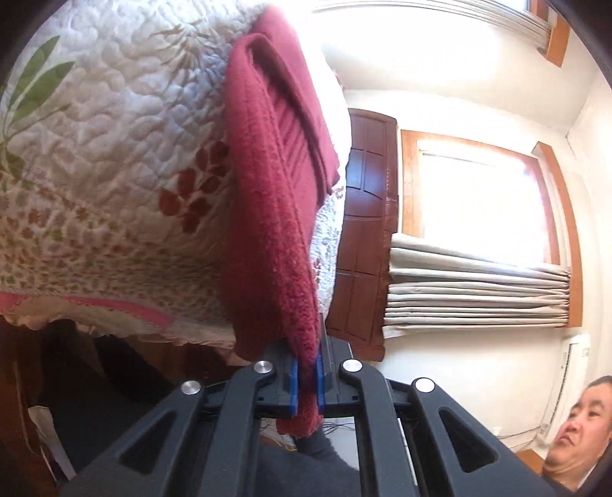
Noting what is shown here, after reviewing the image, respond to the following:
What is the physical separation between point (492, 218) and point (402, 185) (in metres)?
0.774

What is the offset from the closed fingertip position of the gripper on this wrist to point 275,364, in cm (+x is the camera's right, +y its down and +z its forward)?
(-1.1, 0.4, -5.0)

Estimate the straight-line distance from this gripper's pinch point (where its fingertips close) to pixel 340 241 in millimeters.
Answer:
1258

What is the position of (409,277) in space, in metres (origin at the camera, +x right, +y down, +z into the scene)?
(0.590, 0.099, 1.263)

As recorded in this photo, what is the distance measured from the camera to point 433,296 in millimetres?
1161

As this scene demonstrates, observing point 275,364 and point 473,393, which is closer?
point 275,364

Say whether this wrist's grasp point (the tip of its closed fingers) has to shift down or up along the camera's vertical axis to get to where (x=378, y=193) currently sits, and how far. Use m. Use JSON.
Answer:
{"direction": "up", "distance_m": 0.471}

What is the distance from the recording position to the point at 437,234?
1462mm

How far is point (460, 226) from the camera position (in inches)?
56.04

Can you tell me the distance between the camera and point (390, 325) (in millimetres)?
1220

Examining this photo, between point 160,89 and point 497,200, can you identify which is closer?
point 160,89

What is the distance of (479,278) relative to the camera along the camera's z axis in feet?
3.675

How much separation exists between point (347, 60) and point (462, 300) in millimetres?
2108

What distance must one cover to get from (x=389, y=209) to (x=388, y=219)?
2.75 inches

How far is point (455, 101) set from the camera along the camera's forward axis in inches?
61.29

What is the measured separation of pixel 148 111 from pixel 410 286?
134.4cm

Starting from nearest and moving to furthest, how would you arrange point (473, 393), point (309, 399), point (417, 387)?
point (417, 387), point (309, 399), point (473, 393)

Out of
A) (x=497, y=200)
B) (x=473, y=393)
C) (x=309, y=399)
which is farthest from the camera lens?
(x=497, y=200)

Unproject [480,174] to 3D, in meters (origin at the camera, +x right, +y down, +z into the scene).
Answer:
(1.451, -0.719, 1.464)

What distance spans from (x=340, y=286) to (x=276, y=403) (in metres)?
1.266

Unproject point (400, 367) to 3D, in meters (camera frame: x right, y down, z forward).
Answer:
(0.566, 0.647, 1.233)

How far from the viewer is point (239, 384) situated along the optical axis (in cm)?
6.7

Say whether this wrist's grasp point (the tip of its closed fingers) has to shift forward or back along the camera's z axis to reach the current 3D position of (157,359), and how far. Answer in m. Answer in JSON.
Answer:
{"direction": "forward", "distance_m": 0.681}

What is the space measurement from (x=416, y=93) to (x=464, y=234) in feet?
4.821

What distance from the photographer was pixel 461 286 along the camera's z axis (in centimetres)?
114.4

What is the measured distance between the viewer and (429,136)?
1535mm

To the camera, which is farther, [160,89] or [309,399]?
[160,89]
